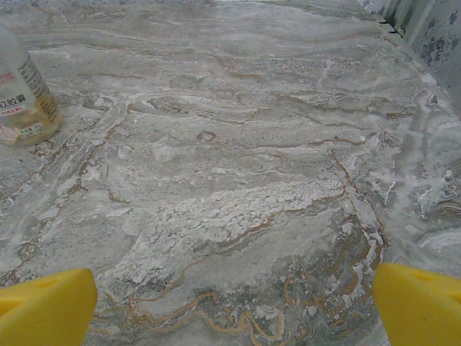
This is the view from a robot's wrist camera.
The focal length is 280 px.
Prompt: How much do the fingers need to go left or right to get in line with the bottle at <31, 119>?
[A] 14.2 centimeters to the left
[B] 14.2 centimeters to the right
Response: [A] 14.2 centimeters to the left

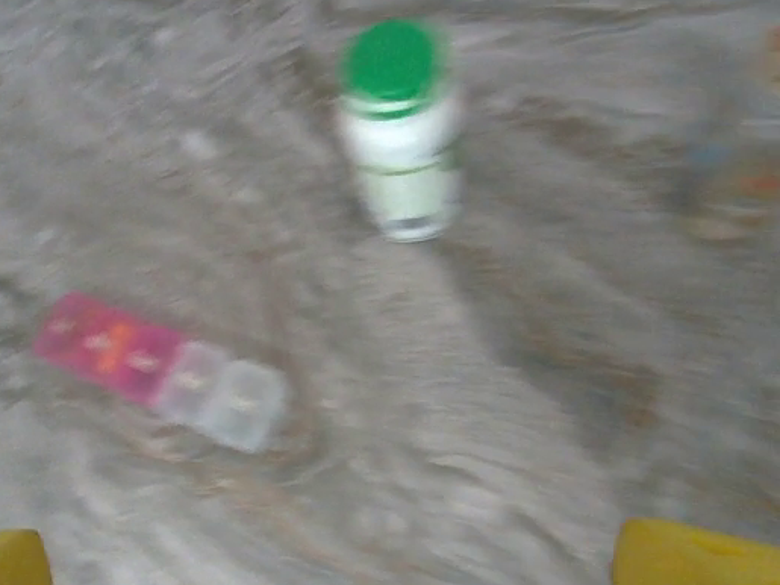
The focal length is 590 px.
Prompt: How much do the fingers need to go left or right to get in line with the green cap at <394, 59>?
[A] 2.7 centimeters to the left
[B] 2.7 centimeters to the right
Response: [B] 2.7 centimeters to the right

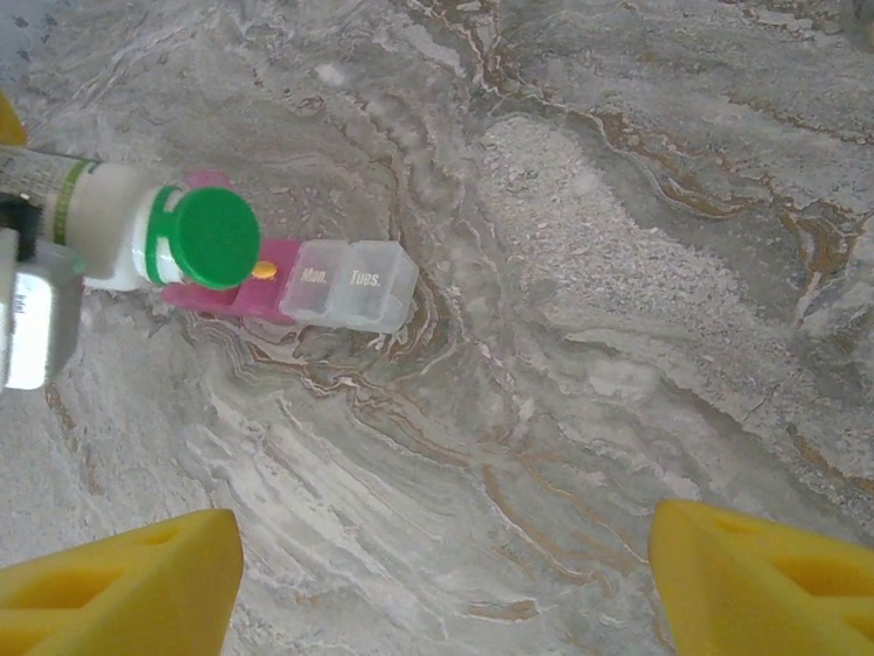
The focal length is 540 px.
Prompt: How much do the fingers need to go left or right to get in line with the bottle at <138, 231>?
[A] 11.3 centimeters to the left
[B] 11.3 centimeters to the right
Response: [A] 11.3 centimeters to the left

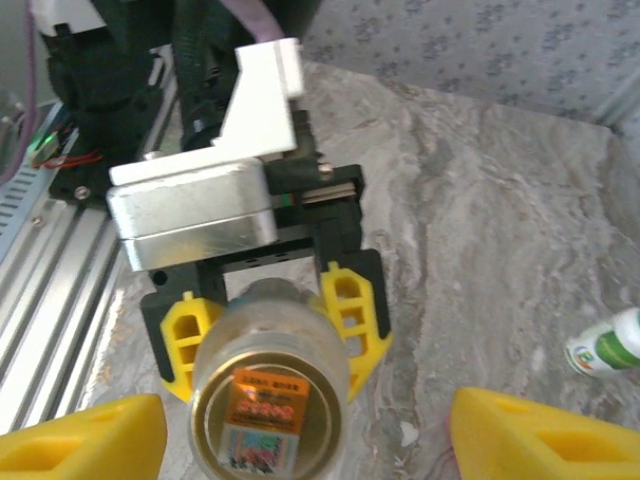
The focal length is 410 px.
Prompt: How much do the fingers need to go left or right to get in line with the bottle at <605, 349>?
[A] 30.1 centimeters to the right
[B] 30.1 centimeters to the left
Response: [A] 30.1 centimeters to the right

